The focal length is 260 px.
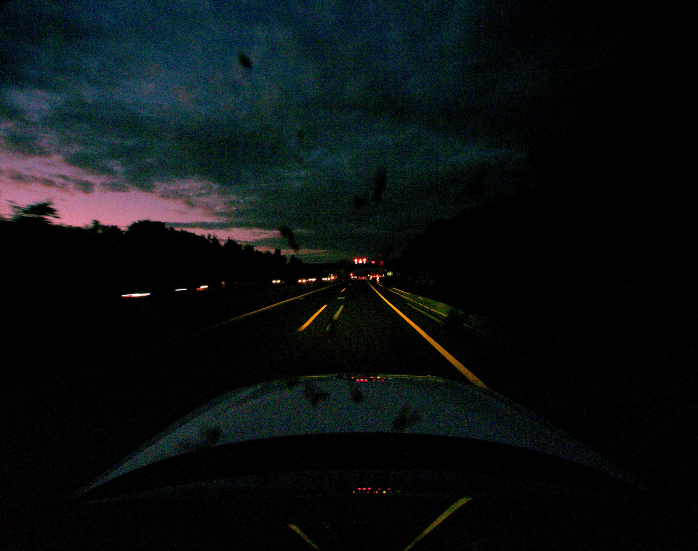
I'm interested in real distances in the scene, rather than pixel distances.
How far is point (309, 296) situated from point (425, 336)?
47.3ft

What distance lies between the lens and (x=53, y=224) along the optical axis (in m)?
35.5

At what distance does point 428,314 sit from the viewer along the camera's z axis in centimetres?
1000

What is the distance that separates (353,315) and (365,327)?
96.5 inches

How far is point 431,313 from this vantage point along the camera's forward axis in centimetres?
1013

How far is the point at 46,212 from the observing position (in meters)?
35.0

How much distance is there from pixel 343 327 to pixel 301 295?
14.6 m

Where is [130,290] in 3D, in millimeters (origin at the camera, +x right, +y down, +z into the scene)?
(-31475, 2353, 36820)

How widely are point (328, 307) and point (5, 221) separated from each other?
169ft

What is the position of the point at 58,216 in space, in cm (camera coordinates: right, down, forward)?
(-4171, -803, 3683)

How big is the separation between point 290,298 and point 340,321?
10.3m

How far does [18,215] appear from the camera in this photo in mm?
34983

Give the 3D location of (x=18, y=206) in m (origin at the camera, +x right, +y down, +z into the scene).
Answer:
(-44.70, -8.89, 34.82)

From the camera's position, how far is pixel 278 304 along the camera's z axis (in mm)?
14594

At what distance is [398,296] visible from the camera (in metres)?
18.6

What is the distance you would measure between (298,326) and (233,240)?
78.1 metres

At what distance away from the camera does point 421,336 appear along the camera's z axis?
6.48 metres

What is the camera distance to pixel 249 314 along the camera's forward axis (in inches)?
429
